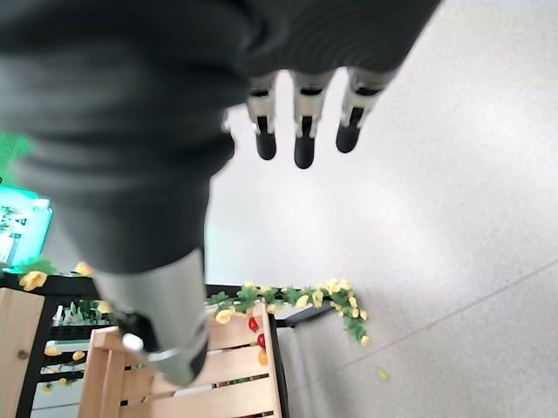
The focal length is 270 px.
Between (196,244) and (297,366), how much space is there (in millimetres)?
920

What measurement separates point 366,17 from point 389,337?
0.73m

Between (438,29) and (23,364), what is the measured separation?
1.09 metres

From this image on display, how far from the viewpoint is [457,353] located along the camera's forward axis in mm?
555

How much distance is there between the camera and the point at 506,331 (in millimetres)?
503

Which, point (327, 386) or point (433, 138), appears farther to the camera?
point (327, 386)

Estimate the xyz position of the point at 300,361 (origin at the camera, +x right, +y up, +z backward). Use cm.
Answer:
(10.7, -44.4, -87.6)

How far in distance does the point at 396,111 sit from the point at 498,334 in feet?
1.91

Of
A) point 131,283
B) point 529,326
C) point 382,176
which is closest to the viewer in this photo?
point 131,283

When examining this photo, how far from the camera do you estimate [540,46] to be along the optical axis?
1.730ft

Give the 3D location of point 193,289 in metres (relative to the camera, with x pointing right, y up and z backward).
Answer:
(-0.027, -0.024, -0.099)

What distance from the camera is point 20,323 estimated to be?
386 millimetres

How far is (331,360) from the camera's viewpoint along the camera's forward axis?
2.569ft

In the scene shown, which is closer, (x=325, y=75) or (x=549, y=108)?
(x=325, y=75)

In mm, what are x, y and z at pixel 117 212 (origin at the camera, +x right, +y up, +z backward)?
(-38, 3, -70)

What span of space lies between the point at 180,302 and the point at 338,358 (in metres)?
0.79

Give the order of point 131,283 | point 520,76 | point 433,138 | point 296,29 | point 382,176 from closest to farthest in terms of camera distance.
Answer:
1. point 296,29
2. point 131,283
3. point 520,76
4. point 433,138
5. point 382,176

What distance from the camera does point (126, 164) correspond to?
0.06 m

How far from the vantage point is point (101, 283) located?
0.295 feet

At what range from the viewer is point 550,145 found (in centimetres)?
49.8

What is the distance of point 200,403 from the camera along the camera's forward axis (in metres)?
0.61

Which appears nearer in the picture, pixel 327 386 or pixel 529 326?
pixel 529 326

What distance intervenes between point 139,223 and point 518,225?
67.7cm
